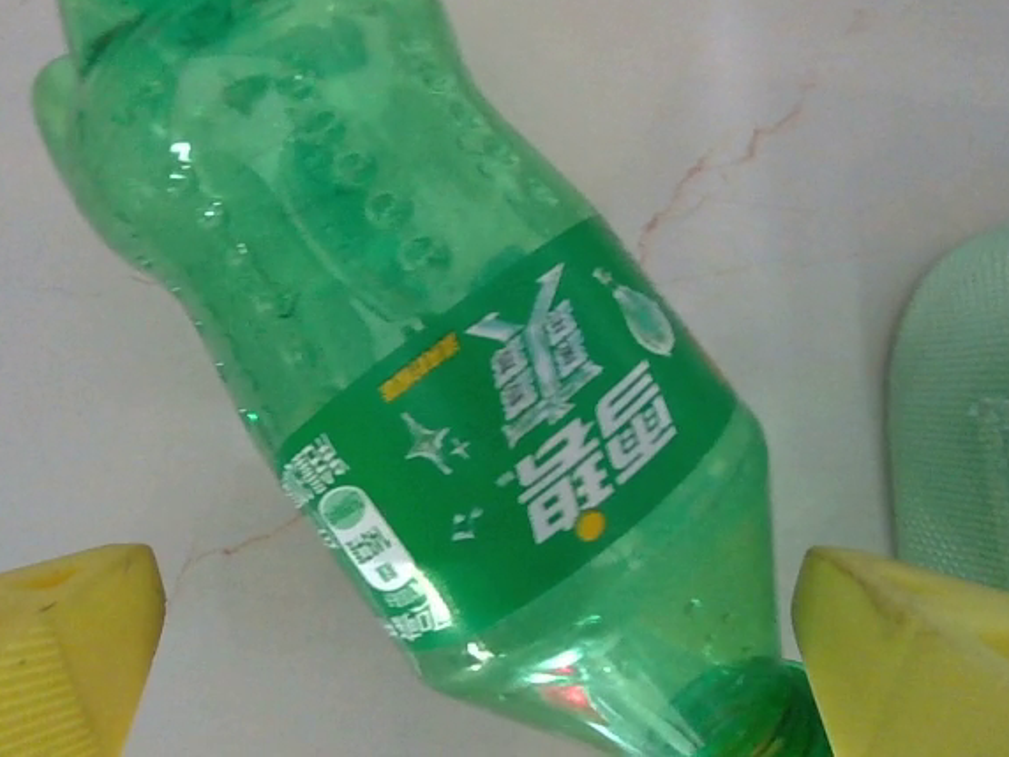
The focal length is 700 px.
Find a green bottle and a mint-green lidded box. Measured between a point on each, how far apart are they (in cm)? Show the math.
Green bottle: at (436, 352), depth ≈ 7.9 cm
Mint-green lidded box: at (974, 422), depth ≈ 11.4 cm
Difference across the image ≈ 8.9 cm
Depth difference = 11.4 − 7.9 = 3.5 cm
Distance = √(difference across the image² + depth difference²) = √(8.9² + 3.5²) = 9.6 cm
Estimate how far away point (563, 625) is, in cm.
7.6
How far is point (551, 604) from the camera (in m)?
0.076
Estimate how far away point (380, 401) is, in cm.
7.8
